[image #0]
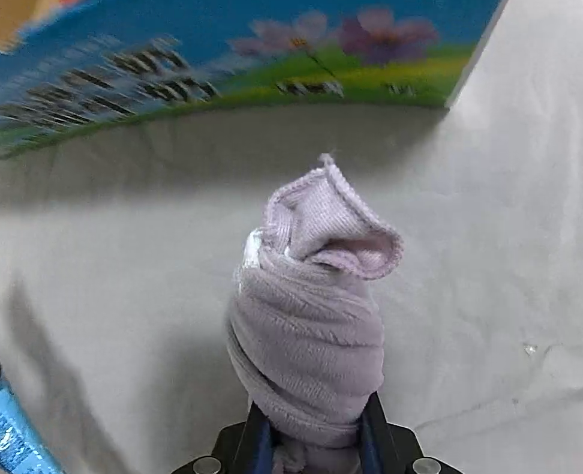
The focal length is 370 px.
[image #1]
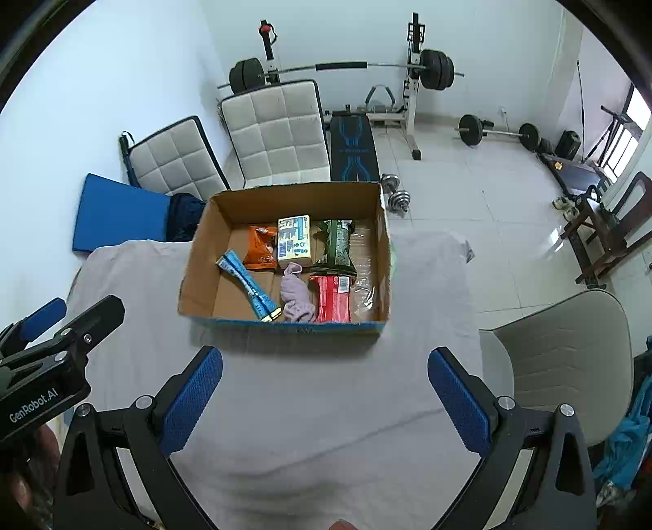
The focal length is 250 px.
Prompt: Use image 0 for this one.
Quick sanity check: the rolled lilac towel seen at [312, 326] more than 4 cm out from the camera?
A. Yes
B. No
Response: A. Yes

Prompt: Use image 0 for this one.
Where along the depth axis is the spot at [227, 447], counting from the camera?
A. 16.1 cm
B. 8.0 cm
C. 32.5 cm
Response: B. 8.0 cm

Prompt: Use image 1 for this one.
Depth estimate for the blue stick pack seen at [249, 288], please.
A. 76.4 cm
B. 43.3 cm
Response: B. 43.3 cm

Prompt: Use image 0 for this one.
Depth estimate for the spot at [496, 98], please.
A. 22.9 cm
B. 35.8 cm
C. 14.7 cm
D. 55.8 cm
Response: C. 14.7 cm

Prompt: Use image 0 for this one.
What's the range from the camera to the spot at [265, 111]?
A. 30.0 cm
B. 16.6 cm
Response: B. 16.6 cm

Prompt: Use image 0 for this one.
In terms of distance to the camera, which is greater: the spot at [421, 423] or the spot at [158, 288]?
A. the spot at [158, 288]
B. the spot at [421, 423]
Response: A. the spot at [158, 288]

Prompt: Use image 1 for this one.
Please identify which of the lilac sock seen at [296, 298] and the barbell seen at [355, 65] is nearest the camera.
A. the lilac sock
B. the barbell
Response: A. the lilac sock

